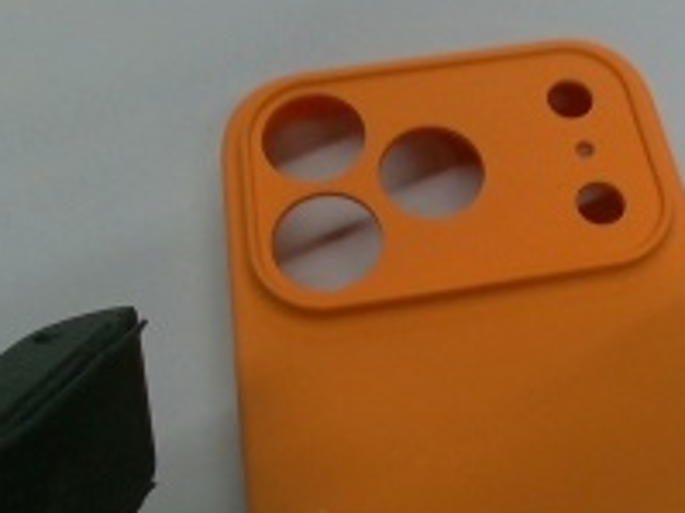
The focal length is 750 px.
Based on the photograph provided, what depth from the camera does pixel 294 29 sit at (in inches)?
6.03

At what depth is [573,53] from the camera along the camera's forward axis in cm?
13.0

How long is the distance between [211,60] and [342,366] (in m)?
0.07

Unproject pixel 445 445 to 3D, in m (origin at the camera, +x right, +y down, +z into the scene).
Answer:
(0.015, 0.028, 0.107)

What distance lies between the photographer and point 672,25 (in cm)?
14.5

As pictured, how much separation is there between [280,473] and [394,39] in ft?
0.29

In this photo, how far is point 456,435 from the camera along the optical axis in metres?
0.11

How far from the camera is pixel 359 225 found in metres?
0.13

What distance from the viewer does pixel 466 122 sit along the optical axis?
126 millimetres

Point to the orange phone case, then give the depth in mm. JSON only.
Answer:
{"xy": [514, 390], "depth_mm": 109}

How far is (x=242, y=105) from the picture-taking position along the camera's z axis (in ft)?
0.44

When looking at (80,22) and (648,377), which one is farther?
(80,22)

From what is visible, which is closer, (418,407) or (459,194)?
(418,407)

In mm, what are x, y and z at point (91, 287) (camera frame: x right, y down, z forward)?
(-42, 6, 134)

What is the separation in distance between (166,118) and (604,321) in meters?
0.09

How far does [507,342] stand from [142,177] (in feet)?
0.24

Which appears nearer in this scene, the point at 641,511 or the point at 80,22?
the point at 641,511

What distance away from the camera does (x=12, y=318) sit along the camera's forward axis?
133 millimetres
